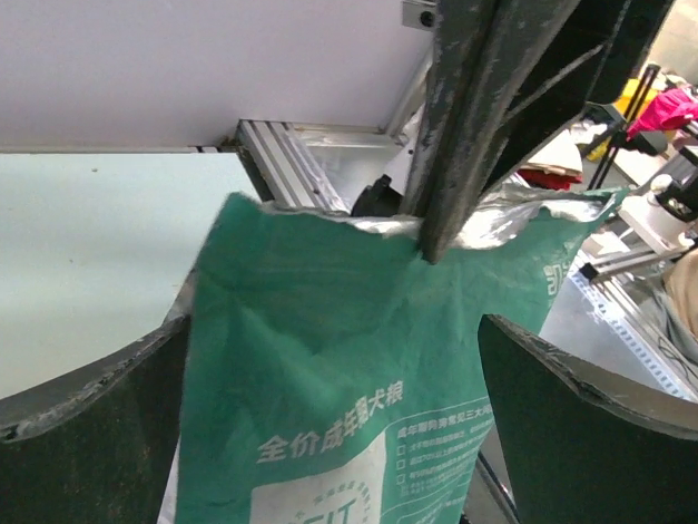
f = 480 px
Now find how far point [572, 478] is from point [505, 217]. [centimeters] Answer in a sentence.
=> The distance from point [505, 217] to point [572, 478] is 9.7 centimeters.
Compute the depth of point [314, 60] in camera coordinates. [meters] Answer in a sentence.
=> The camera sees point [314, 60] at a depth of 0.729 meters.
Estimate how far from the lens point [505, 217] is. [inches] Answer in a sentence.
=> Looking through the camera, point [505, 217] is about 6.6 inches away.
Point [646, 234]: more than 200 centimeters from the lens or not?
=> Nope
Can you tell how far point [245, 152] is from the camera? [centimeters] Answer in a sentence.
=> The estimated depth of point [245, 152] from the camera is 74.4 centimeters.
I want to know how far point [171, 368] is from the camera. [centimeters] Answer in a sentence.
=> From where the picture was taken, point [171, 368] is about 12.1 centimeters away.
